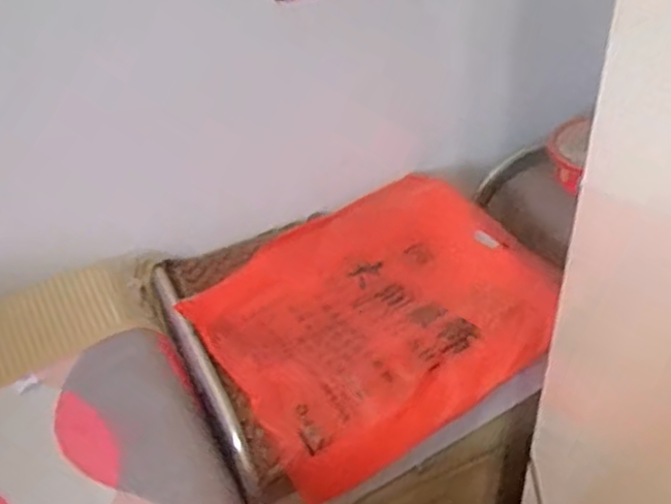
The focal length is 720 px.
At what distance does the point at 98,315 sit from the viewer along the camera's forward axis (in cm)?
102.9

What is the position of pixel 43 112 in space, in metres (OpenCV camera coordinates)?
(-0.296, -0.142, 0.738)

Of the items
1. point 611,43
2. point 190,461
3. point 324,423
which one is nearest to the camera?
point 611,43

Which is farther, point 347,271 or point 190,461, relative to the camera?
point 347,271

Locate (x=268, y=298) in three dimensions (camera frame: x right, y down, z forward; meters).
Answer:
(-0.093, 0.066, 1.013)

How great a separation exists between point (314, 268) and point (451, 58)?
1.412ft

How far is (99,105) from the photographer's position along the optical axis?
2.661 ft

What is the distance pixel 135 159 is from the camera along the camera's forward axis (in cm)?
95.2

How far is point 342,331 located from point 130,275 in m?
0.32

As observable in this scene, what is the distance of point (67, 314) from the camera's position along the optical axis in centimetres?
102.8

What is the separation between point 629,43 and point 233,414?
581 millimetres

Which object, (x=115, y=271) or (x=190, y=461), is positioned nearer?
(x=190, y=461)

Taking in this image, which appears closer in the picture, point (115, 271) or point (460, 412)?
point (460, 412)

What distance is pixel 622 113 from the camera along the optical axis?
536 millimetres

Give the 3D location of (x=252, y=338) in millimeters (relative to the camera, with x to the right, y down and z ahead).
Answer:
(-110, 114, 954)

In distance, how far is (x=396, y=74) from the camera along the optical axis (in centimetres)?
116.7

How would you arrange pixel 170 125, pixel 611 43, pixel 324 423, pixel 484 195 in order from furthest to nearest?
pixel 484 195, pixel 170 125, pixel 324 423, pixel 611 43

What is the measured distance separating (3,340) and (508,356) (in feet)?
2.24

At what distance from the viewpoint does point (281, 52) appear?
1.02 metres

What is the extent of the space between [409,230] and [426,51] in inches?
11.87

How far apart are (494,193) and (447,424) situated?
0.53 m

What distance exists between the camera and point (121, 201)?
1.00m

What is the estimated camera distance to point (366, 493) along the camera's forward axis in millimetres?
904
